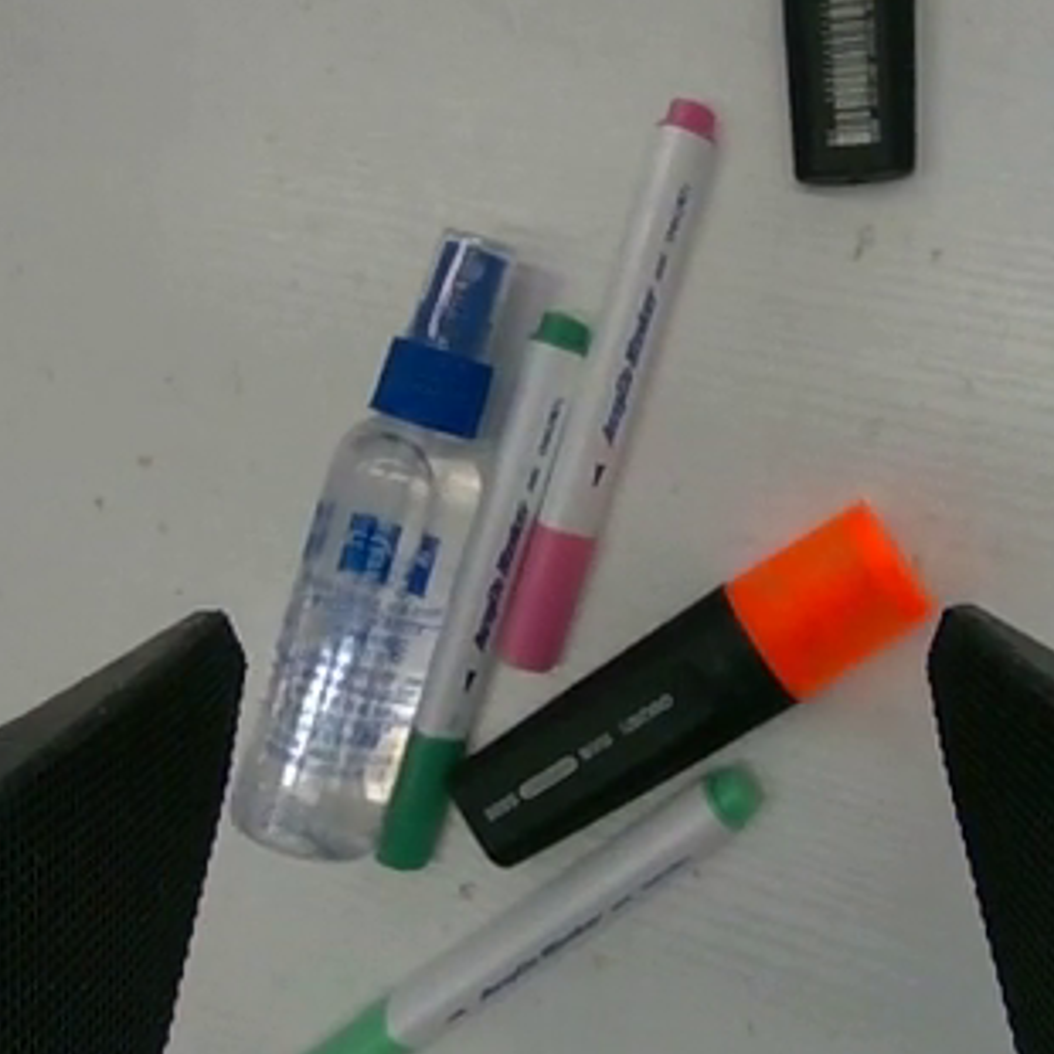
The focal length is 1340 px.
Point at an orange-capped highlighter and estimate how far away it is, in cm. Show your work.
Pixel: (831, 600)
Edges: (470, 821), (902, 556)
Apparent size = sqrt((902 - 470)^2 + (821 - 556)^2) = 507 px
Real size ≈ 10.3 cm
Distance = focal length * real size / apparent size = 1340 * 10.3 / 507 = 27.2 cm
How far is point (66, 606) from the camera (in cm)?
31.4
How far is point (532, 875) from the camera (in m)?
0.284
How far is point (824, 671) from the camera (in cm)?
25.7
